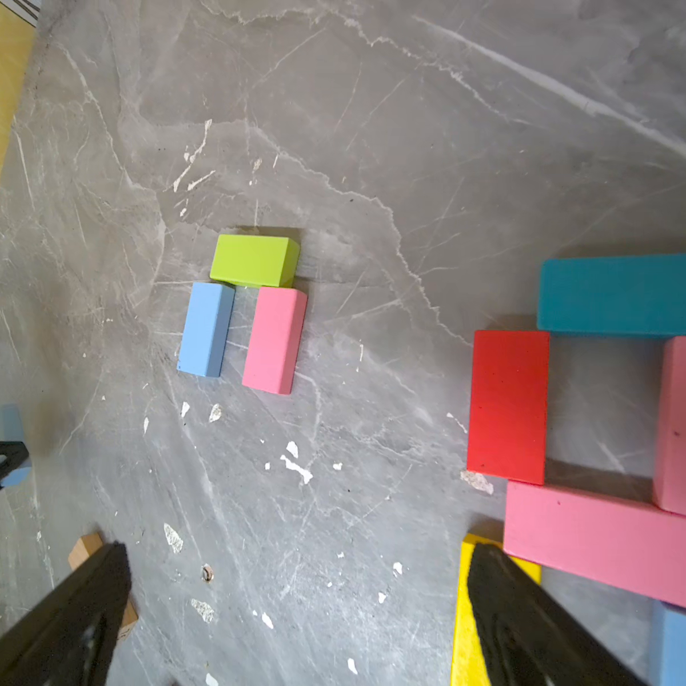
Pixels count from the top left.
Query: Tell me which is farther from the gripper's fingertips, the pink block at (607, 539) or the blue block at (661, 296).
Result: the blue block
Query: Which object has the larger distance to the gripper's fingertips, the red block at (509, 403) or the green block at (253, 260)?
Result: the green block
